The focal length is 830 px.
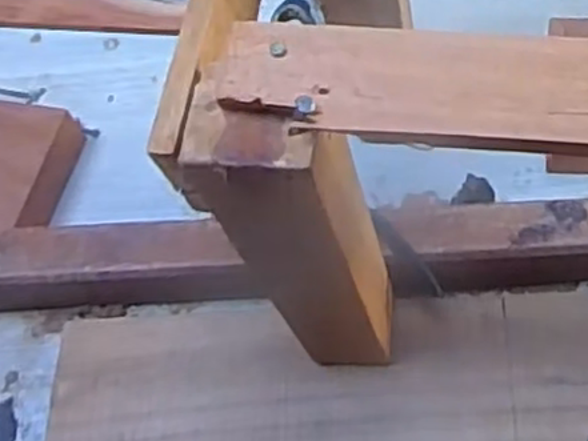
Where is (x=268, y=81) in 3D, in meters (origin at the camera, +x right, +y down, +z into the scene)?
(-0.007, -0.045, 0.273)

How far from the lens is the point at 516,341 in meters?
0.452

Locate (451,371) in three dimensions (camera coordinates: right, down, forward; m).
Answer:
(0.087, 0.083, 0.451)

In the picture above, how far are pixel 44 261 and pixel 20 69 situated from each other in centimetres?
18.5

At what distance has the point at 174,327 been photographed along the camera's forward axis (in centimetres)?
49.0

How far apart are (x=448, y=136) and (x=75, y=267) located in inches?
11.34

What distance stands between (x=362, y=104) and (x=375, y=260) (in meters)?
0.147

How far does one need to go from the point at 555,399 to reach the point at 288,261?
0.626 feet

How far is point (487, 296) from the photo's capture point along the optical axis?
0.469m

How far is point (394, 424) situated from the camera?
1.454 ft

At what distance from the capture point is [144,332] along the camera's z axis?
492mm

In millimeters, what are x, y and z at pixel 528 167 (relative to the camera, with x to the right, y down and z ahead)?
(148, -34, 508)

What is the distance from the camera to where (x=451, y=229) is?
453mm

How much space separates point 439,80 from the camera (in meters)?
0.261

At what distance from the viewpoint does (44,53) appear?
61.7 centimetres

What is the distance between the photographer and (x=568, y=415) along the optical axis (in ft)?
1.399

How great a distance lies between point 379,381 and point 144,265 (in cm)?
14.4

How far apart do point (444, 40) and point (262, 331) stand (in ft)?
0.823
